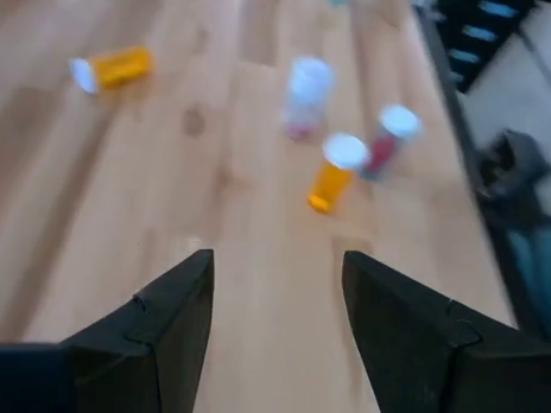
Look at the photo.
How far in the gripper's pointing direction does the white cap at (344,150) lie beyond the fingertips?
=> The white cap at (344,150): 156 millimeters.
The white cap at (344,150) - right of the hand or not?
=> Yes
